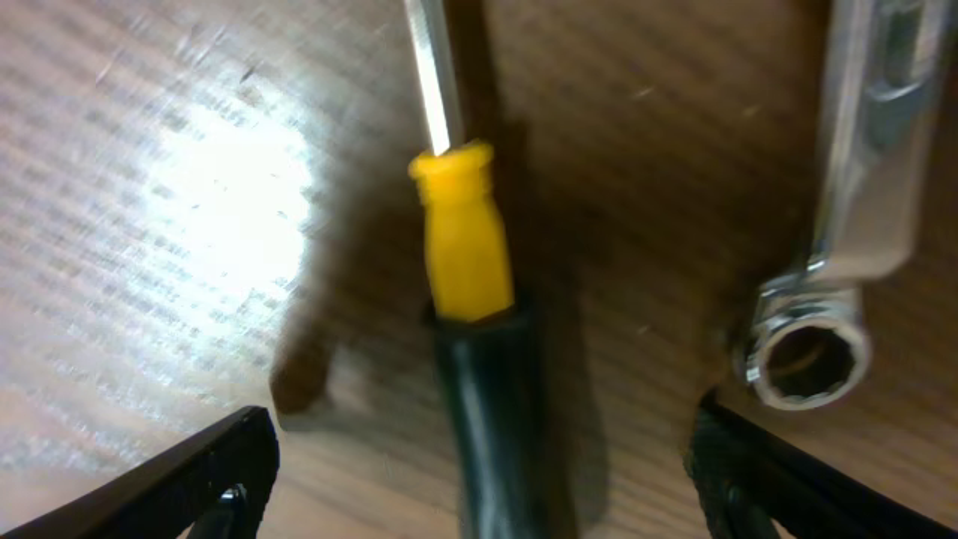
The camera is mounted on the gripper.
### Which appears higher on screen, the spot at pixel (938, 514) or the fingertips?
the fingertips

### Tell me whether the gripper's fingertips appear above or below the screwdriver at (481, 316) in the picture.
below

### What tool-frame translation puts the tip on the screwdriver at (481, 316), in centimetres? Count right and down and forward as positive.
[+0.1, -3.3, -0.7]

